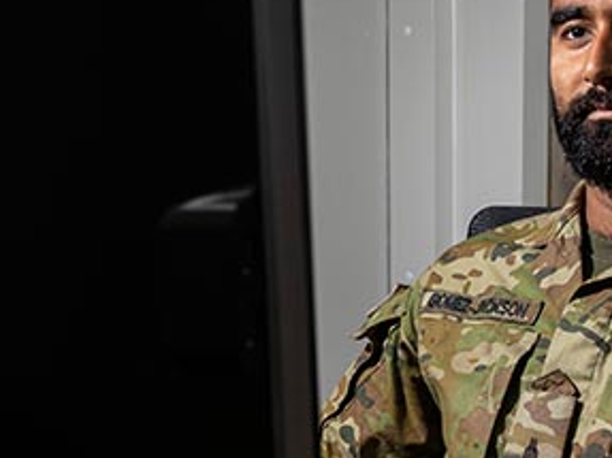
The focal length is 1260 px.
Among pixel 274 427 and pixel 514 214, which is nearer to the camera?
pixel 274 427

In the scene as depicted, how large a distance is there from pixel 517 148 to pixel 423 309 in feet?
3.36

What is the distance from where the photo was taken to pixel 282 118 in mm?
493

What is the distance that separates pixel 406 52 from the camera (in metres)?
2.65

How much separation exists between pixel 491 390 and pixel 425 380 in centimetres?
13

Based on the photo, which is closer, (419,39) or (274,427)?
(274,427)

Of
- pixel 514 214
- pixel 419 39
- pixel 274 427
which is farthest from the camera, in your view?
pixel 419 39

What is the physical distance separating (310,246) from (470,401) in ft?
3.11

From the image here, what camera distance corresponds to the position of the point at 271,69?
48 centimetres

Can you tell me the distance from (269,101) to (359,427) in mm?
1055

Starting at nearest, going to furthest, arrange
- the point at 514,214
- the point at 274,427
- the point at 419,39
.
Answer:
1. the point at 274,427
2. the point at 514,214
3. the point at 419,39

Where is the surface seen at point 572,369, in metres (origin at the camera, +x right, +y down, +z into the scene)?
(0.29, 0.15, 1.36)

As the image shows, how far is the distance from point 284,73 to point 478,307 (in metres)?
1.04

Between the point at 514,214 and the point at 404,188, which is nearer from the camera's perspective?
the point at 514,214

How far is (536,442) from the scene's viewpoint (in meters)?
1.33

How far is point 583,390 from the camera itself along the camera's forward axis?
1336 millimetres

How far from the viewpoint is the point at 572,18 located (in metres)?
1.52

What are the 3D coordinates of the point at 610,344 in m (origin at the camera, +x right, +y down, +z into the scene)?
(0.33, 0.13, 1.35)

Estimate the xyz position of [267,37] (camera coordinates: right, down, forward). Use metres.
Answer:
(-0.01, -0.07, 0.48)

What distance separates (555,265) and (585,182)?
127 millimetres

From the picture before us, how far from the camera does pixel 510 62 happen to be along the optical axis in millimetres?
2480

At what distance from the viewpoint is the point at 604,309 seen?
4.52 feet

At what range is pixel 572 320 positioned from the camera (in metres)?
1.39
